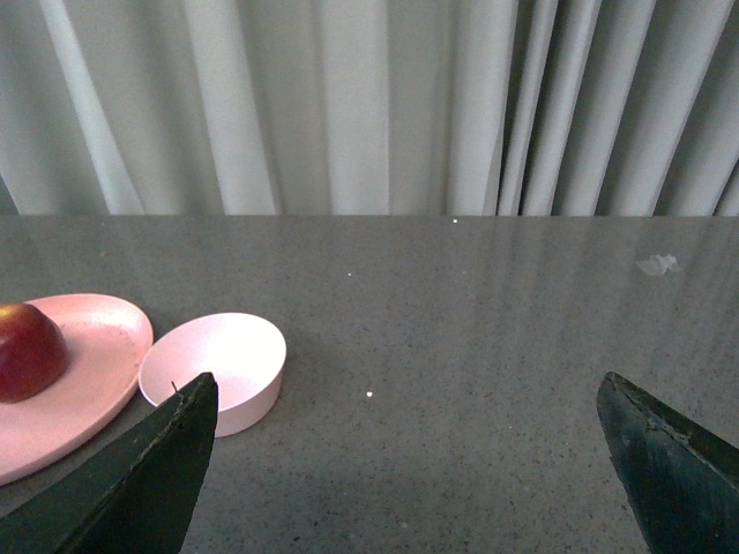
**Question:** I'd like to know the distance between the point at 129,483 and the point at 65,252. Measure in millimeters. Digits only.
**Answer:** 677

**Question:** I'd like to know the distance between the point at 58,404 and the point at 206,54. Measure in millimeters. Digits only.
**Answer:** 445

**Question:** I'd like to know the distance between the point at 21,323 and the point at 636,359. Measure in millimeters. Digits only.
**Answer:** 558

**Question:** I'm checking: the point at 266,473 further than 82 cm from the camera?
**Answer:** No.

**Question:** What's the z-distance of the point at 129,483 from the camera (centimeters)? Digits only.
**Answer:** 6.9

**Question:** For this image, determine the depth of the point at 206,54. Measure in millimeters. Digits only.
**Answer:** 584

